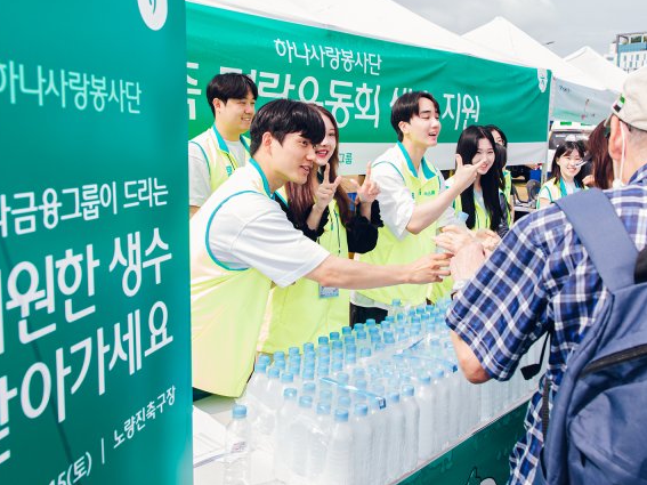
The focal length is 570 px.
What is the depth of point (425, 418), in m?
1.659
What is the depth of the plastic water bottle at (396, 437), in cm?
156.4
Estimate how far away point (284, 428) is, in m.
1.521
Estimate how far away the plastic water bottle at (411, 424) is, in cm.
161.1
